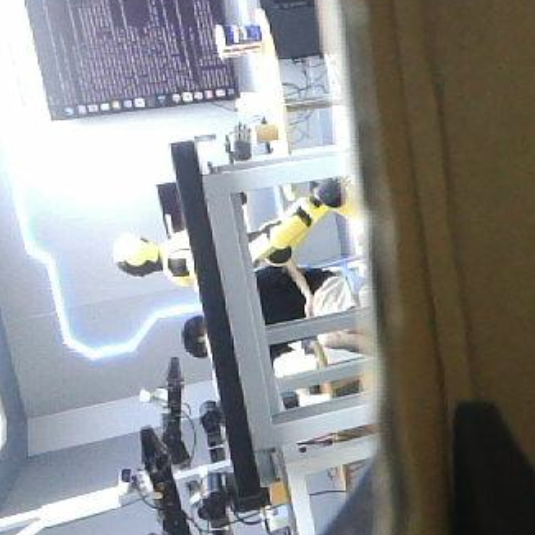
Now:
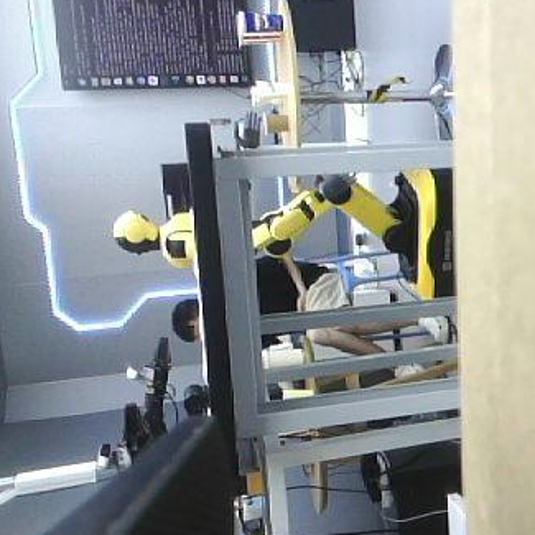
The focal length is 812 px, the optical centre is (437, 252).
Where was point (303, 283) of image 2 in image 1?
[309, 289]
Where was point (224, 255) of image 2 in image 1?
[223, 270]
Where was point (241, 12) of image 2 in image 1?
[219, 26]
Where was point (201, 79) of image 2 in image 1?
[188, 96]
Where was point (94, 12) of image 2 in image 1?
[74, 40]
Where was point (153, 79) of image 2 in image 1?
[140, 101]
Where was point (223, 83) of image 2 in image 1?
[209, 98]
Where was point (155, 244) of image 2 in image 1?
[157, 265]
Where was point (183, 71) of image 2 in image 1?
[169, 90]
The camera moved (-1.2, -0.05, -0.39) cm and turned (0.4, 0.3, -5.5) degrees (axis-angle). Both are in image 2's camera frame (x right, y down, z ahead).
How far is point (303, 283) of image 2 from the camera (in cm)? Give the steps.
Same point in image 1: (309, 289)
Lens distortion: small
With the camera's turn undone = (309, 289) rotated by (-0.4, -0.3, 5.5) degrees = (301, 282)
Shift in x = 301 - 303 = -2 px, too small to triangulate
Depth by eye ≈ 415.2 cm
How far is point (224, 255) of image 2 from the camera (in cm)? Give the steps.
Same point in image 1: (223, 270)
Lens distortion: small
With the camera's turn undone = (223, 270) rotated by (-0.4, -0.3, 5.5) degrees = (217, 255)
Shift in x = 217 - 224 = -7 px, too small to triangulate
Depth by eye ≈ 182.5 cm
